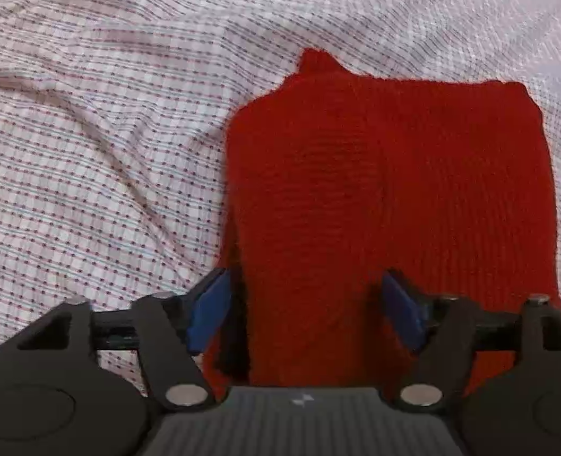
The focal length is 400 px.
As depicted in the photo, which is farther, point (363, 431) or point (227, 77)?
point (227, 77)

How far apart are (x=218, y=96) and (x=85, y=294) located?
146 millimetres

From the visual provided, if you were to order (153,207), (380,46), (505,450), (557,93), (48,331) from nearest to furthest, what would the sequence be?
(505,450) < (48,331) < (153,207) < (380,46) < (557,93)

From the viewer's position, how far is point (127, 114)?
231mm

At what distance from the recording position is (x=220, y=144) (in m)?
0.244

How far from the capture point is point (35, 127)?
0.214 meters

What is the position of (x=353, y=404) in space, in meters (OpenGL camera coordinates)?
(0.012, -0.030, -0.062)

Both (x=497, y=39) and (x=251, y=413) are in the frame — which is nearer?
(x=251, y=413)

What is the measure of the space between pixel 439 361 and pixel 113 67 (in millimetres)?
251

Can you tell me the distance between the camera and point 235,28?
25.4 centimetres

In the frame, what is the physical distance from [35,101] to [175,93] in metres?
0.096

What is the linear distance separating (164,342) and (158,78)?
0.675 feet

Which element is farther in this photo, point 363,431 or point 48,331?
point 48,331

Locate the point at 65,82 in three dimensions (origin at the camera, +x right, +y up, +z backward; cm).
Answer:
(-14.1, 9.1, -22.3)

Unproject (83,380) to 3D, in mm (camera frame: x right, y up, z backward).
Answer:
(-37, -29, -65)

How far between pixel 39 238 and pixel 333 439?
211mm

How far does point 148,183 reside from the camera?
22.6cm

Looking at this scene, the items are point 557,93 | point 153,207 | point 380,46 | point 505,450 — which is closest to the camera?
point 505,450

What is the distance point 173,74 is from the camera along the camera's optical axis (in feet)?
0.800

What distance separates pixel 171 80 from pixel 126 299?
139 millimetres

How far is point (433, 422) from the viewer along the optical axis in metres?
0.056

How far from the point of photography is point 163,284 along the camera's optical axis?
0.719 feet

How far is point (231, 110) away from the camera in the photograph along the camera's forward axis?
0.817ft
